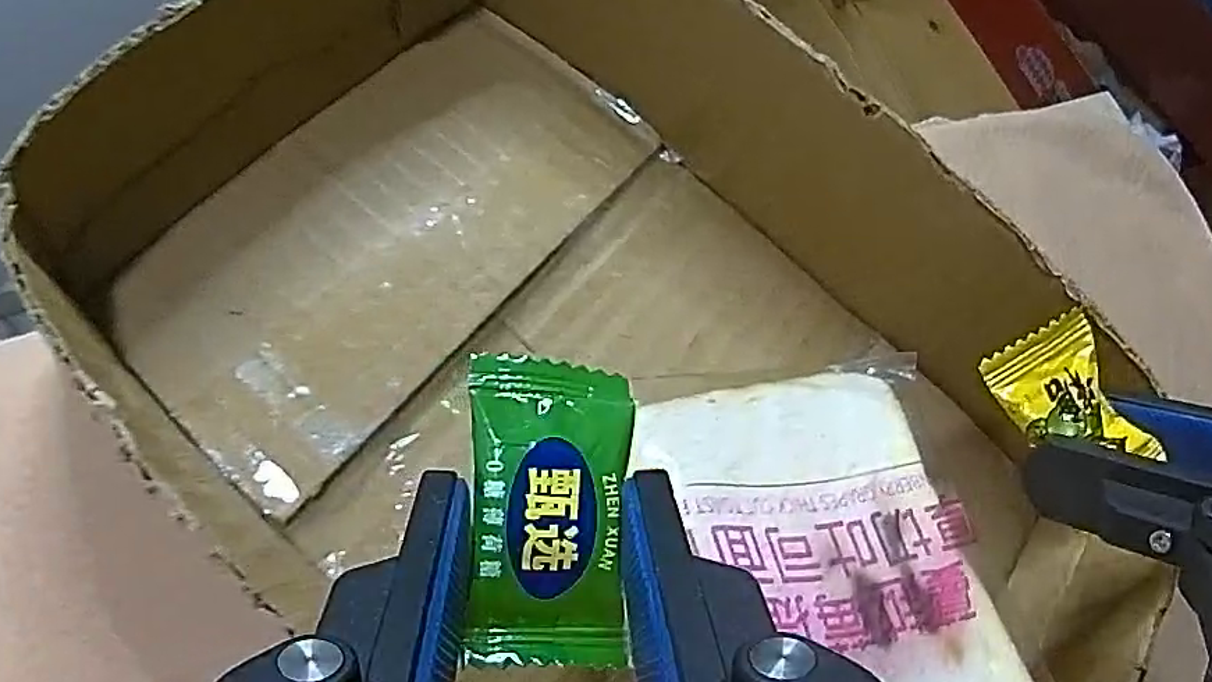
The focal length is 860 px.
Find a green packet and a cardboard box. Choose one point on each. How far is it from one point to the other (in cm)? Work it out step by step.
Green packet: pixel (548, 422), depth ≈ 12.1 cm
Cardboard box: pixel (479, 114), depth ≈ 24.3 cm
Difference in the image plane ≈ 7.0 cm
Depth difference = 24.3 − 12.1 = 12.2 cm
Straight-line distance = √(difference in the image plane² + depth difference²) = √(7.0² + 12.2²) = 14.1 cm
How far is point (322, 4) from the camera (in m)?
0.21
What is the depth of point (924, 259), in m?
0.21
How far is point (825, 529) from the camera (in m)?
0.16
